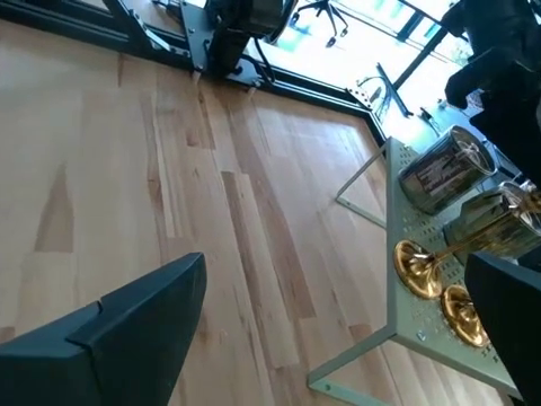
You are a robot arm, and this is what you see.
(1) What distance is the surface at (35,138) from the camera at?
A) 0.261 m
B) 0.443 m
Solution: B)
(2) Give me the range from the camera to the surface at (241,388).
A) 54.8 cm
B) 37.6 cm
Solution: B)
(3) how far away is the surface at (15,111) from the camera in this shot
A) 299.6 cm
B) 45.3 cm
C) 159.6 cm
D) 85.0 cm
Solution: B)
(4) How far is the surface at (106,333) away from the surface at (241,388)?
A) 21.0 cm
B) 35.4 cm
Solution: B)
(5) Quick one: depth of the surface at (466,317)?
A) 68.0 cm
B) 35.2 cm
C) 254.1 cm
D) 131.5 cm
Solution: B)
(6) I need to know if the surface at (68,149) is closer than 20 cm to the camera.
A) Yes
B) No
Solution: B)
